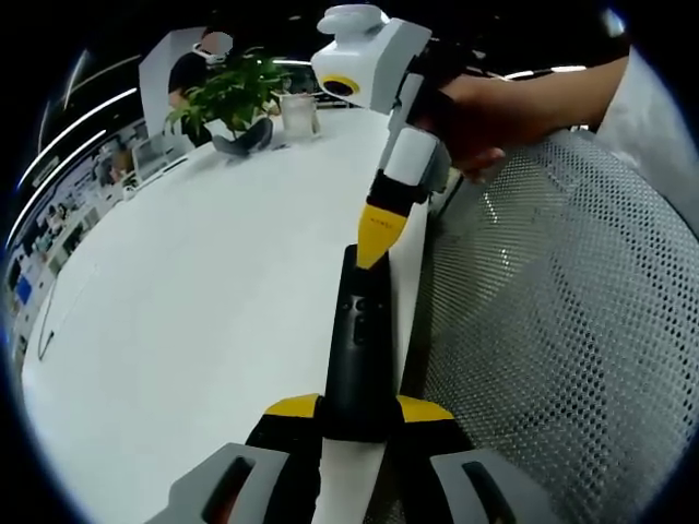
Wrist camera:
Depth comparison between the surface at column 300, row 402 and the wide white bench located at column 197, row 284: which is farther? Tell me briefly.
The wide white bench located at column 197, row 284 is the farther one.
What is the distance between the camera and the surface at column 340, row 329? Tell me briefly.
Its depth is about 13.8 cm.
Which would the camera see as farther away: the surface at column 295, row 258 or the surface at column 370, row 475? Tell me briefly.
The surface at column 295, row 258, it's more distant.
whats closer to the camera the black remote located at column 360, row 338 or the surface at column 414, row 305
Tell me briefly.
The black remote located at column 360, row 338, I think.
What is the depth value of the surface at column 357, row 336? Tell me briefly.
The depth is 12.7 cm.
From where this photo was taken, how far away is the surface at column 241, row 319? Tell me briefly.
Its depth is about 16.4 cm.
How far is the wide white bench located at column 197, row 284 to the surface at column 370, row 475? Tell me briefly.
approx 22.2 cm
